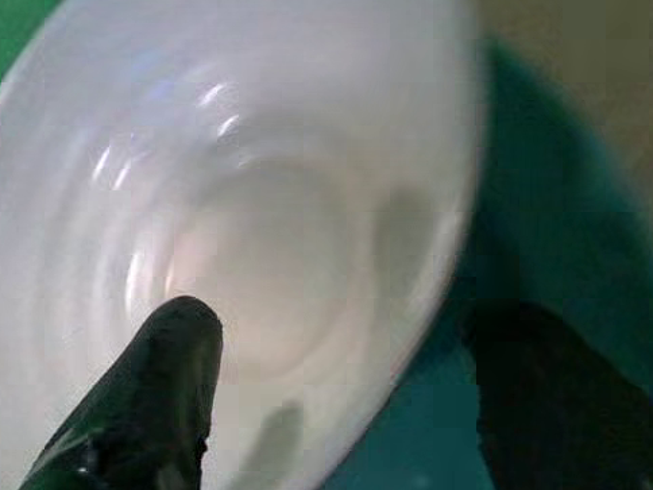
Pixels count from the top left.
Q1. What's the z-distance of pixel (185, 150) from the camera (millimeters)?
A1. Approximately 172 mm.

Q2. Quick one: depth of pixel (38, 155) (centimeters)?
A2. Approximately 17.1 cm.

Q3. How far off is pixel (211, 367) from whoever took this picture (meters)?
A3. Approximately 0.090 m.

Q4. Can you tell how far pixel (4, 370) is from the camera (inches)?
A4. Approximately 6.2 in.

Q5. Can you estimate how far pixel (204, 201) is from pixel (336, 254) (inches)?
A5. Approximately 2.1 in.

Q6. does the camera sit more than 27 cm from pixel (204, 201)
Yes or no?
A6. No.

